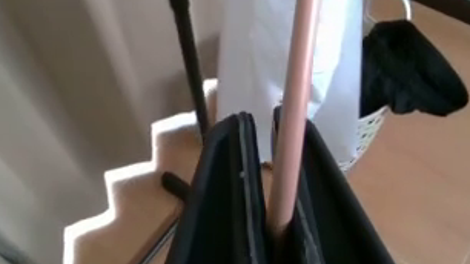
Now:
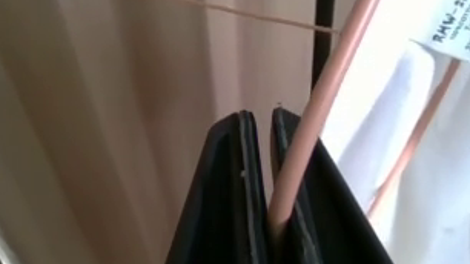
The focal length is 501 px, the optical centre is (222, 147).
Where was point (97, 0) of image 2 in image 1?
out of view
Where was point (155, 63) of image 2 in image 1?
out of view
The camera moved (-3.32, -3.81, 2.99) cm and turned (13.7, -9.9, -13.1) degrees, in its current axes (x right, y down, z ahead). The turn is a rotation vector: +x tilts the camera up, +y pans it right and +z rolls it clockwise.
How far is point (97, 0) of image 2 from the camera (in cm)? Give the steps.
In image 1: out of view, so can't triangulate
Depth ≈ 61.9 cm
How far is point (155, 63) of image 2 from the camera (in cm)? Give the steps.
In image 1: out of view, so can't triangulate
Depth ≈ 73.0 cm
